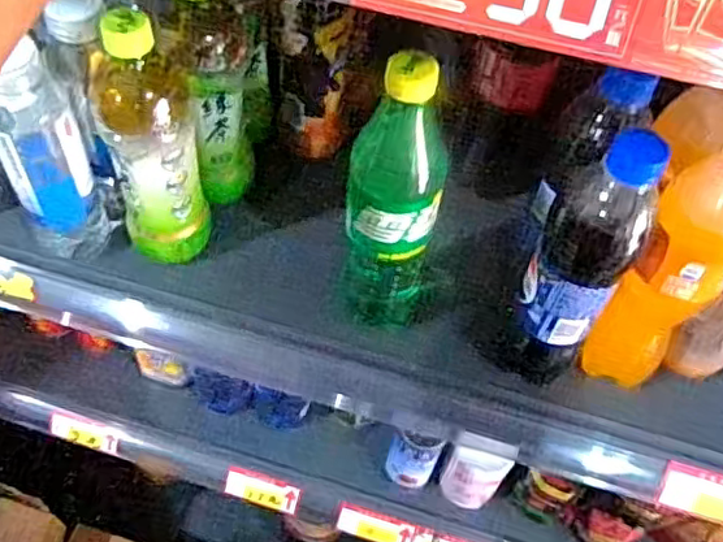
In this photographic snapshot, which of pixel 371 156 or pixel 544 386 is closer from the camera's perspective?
pixel 371 156

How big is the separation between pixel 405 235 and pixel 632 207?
144 mm

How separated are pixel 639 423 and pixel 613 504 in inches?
4.80

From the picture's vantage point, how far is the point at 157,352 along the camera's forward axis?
88.4 cm

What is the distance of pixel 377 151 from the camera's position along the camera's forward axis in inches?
18.21

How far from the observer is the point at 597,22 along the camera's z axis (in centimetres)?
27.3

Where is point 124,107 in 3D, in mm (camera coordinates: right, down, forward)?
(-160, -110, 499)

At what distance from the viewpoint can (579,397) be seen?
724 mm

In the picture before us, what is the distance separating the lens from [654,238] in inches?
18.22

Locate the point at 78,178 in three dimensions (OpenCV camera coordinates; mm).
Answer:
(-212, -69, 555)

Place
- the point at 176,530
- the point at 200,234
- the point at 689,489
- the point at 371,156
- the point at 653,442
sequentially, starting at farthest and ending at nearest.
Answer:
the point at 176,530
the point at 653,442
the point at 200,234
the point at 689,489
the point at 371,156

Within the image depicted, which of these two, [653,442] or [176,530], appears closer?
[653,442]

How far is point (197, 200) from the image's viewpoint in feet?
1.95

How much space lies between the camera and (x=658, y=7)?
268 millimetres

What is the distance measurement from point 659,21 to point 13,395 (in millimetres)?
1028

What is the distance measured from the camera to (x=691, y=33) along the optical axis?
0.27 m

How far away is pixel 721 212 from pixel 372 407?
0.50 metres

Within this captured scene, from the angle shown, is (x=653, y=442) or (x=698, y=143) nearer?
(x=698, y=143)

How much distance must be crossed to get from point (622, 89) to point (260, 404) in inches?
23.57

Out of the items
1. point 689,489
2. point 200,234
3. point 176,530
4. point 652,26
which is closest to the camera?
point 652,26

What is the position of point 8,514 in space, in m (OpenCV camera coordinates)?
(-0.461, 0.317, 0.963)

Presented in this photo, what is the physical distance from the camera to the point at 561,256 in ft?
1.55

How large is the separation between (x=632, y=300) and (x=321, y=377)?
16.53 inches
